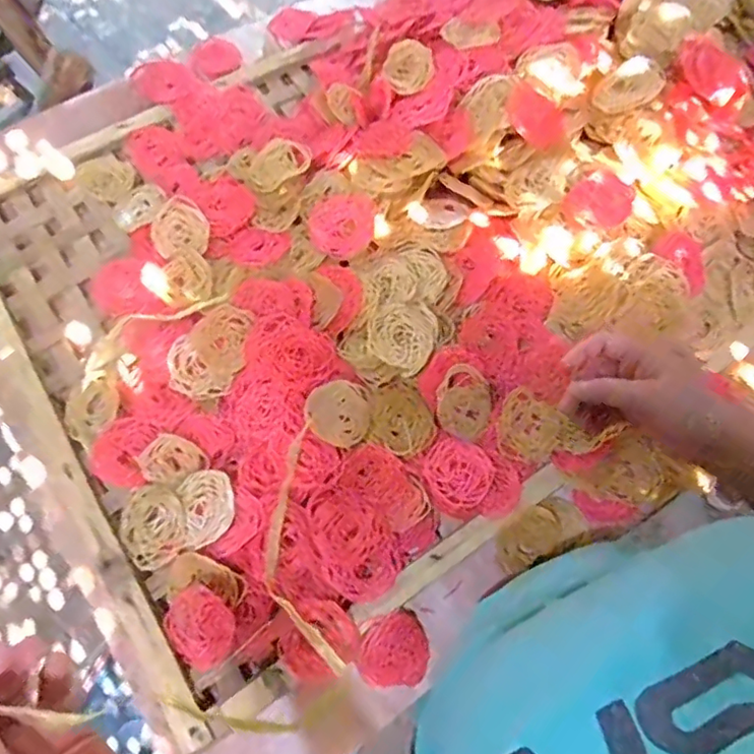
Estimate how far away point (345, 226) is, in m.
0.575
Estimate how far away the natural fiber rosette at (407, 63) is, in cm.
62.4
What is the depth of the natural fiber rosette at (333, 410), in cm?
51.8
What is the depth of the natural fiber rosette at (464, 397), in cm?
54.2
